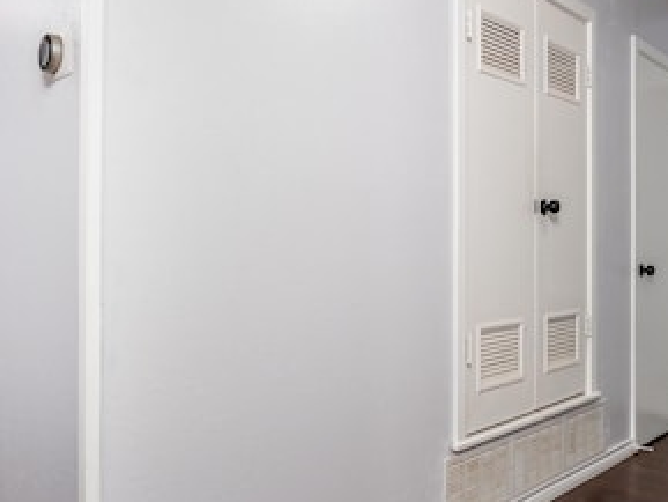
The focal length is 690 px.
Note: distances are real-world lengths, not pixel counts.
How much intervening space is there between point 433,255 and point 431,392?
449mm

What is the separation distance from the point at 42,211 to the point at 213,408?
2.03ft

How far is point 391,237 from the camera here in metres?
2.16

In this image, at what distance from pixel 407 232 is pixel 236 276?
726 mm

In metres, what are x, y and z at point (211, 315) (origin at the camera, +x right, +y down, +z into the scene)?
(-0.30, 0.16, 1.63)

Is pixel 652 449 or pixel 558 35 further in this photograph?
pixel 652 449

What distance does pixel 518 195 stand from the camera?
2.75m

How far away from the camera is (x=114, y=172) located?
1.43m

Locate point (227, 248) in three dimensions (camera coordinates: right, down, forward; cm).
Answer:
(-26, -1, 166)

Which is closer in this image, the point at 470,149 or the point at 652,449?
the point at 470,149

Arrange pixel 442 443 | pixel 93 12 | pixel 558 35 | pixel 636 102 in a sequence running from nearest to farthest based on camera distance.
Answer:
pixel 93 12, pixel 442 443, pixel 558 35, pixel 636 102

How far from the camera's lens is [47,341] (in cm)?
154

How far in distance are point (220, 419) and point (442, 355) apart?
0.96 meters

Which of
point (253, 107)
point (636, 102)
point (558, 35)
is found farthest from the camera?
point (636, 102)

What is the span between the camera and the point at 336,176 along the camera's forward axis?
1.96 meters

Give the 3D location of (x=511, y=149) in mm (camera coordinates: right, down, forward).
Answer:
(662, -388, 2700)

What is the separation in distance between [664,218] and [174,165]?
335cm

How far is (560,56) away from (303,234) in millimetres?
1749

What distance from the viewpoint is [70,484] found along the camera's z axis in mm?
1445

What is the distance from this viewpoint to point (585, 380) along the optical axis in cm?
323

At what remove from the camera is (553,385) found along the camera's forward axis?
2.99m

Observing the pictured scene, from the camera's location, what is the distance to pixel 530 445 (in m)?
2.84

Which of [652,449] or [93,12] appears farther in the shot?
[652,449]
